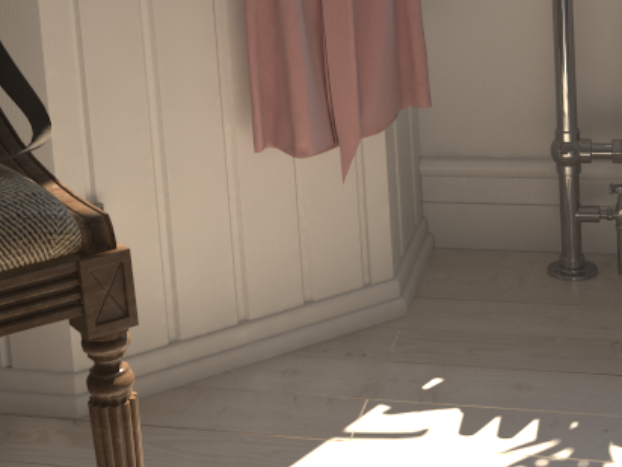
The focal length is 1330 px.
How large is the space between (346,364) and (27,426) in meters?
0.44

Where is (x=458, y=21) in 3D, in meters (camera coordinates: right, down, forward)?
(0.25, -0.35, 2.20)

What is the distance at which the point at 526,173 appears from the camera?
2245 millimetres

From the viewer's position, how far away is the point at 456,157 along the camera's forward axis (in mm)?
2282

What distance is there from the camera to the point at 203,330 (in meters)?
1.93

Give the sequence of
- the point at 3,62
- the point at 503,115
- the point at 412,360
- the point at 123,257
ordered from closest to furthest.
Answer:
the point at 123,257, the point at 3,62, the point at 412,360, the point at 503,115

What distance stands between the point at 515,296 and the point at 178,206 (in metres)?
0.58

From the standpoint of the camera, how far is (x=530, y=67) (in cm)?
220

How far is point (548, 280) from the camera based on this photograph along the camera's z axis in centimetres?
218

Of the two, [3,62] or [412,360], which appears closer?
[3,62]

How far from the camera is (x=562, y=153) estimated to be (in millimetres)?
2116

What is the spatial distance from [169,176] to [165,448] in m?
0.35

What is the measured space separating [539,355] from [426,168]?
0.46 meters

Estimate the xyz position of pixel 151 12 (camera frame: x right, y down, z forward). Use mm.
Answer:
(-212, -290, 1754)

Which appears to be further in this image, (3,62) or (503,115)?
(503,115)

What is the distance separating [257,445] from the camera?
1749mm

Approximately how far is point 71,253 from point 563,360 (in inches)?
35.8

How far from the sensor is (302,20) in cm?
178

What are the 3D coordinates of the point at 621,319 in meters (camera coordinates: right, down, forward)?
(0.45, 0.12, 2.03)

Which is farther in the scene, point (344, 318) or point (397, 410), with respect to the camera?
point (344, 318)

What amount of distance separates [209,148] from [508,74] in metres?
0.61

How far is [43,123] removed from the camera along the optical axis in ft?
4.22

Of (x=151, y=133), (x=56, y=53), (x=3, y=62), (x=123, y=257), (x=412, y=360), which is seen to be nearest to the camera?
(x=123, y=257)
